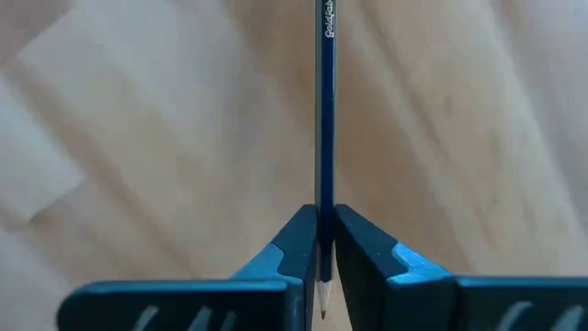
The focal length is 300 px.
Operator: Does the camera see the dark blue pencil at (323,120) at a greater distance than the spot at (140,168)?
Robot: no
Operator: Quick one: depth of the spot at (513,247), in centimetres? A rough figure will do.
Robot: roughly 16 centimetres
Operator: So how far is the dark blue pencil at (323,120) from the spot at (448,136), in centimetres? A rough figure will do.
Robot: roughly 7 centimetres
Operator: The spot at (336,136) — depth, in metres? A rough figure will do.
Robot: roughly 0.13 metres
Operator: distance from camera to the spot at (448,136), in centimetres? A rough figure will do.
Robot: roughly 14 centimetres
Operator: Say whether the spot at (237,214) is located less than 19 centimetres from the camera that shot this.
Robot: yes
